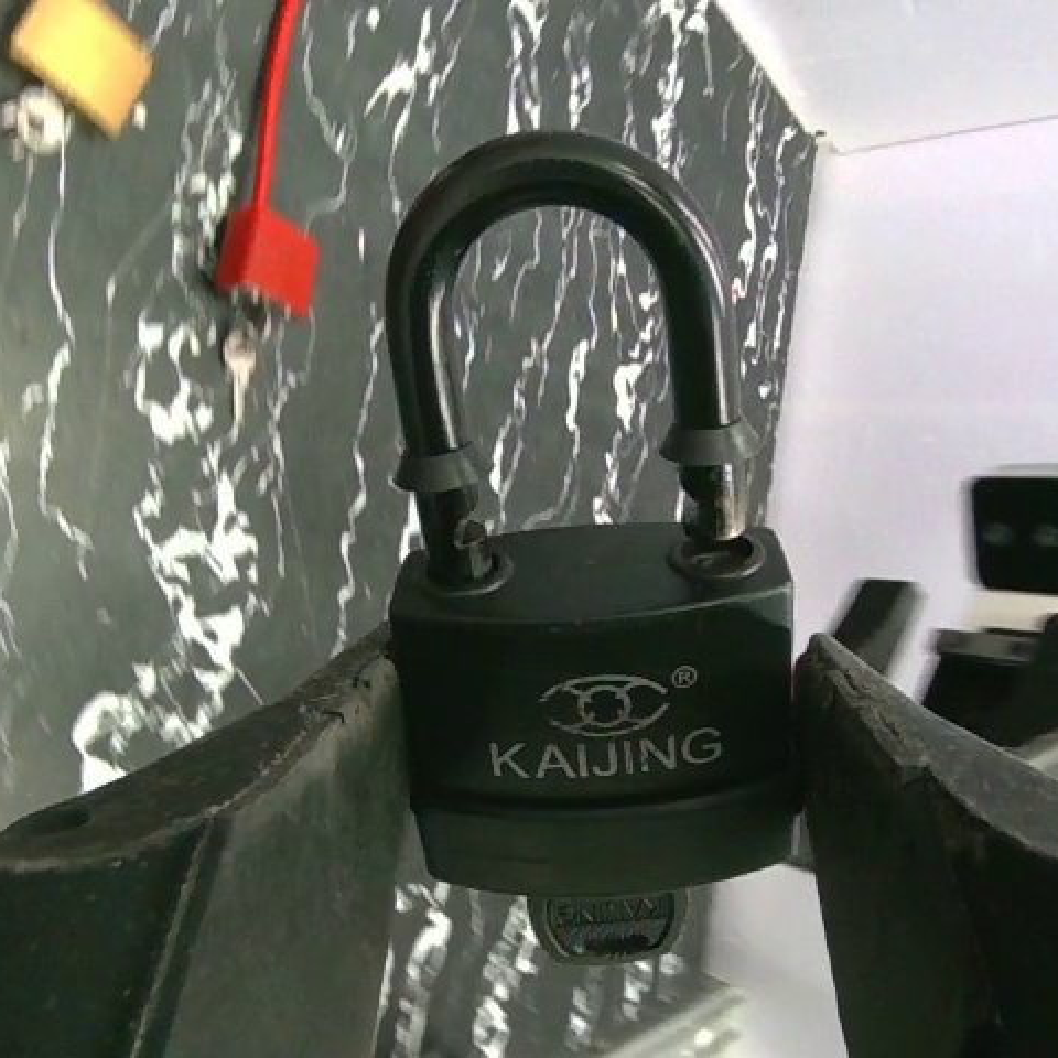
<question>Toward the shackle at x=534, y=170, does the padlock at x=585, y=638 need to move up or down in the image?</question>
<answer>up</answer>
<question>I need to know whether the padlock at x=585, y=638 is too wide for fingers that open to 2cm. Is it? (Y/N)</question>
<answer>Y</answer>
